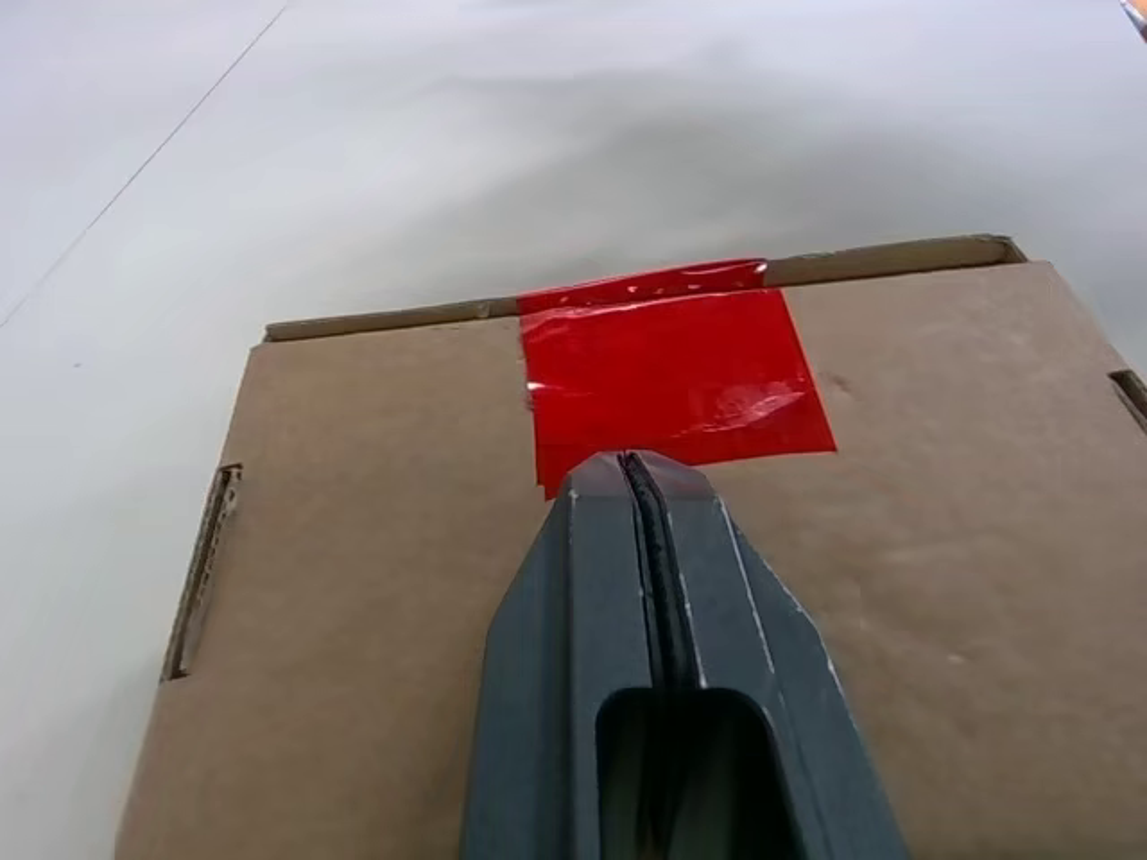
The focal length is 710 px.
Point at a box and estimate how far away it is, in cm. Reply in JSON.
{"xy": [961, 550], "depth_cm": 9.6}
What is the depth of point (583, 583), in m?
0.065
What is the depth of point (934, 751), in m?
0.080
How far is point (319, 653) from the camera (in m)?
0.096
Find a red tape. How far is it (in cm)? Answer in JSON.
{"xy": [694, 377], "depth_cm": 11.8}
